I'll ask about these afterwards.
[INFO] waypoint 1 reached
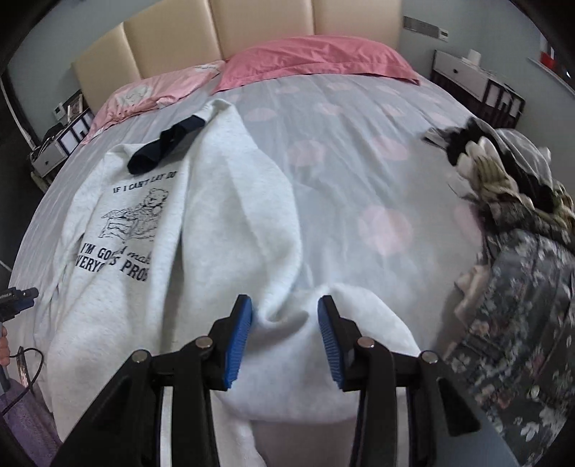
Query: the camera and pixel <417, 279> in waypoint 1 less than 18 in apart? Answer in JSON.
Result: {"answer": true}
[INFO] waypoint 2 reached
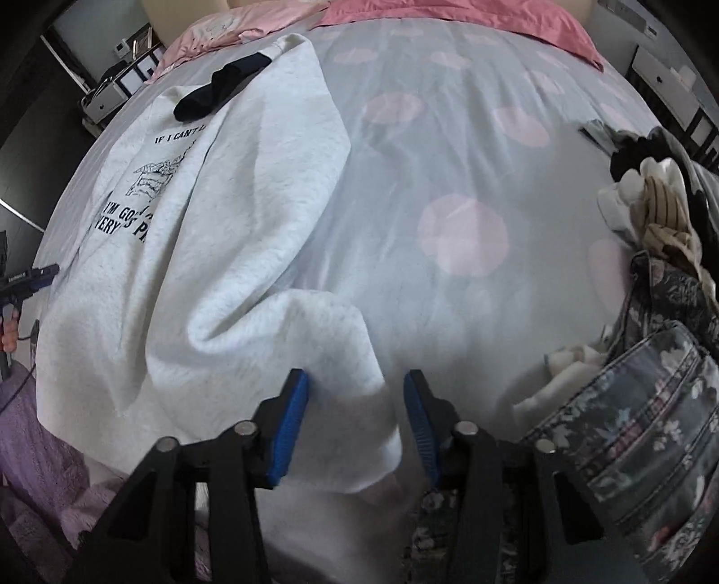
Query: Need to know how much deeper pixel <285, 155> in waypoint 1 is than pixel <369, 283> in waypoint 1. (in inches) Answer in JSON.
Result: {"answer_in": 4.9}
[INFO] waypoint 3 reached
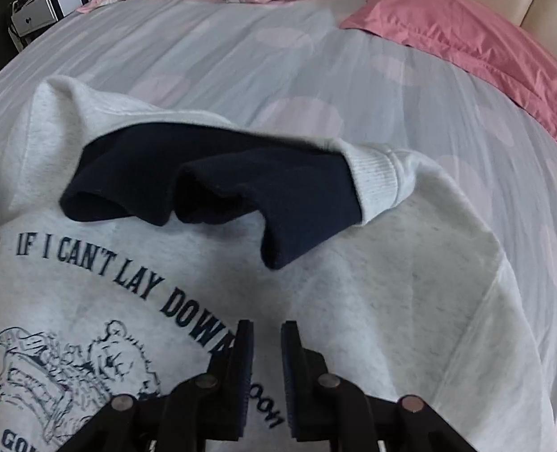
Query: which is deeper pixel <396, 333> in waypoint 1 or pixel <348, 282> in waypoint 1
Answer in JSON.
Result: {"answer": "pixel <348, 282> in waypoint 1"}
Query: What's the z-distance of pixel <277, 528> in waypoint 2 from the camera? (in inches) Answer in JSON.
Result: {"answer_in": 5.6}
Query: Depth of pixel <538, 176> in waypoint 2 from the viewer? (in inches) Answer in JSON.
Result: {"answer_in": 7.7}
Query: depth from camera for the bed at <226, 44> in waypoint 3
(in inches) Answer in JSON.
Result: {"answer_in": 11.1}
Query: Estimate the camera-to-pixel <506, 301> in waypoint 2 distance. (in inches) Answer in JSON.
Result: {"answer_in": 6.7}
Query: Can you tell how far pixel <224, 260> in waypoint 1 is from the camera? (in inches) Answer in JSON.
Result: {"answer_in": 7.6}
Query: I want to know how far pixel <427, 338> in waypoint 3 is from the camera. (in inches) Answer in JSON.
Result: {"answer_in": 4.9}
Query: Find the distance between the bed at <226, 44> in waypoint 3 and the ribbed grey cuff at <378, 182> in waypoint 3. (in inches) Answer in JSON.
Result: {"answer_in": 11.1}
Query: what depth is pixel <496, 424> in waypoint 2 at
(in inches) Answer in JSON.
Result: {"answer_in": 5.8}
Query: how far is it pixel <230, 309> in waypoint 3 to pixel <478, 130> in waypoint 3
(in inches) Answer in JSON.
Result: {"answer_in": 12.7}
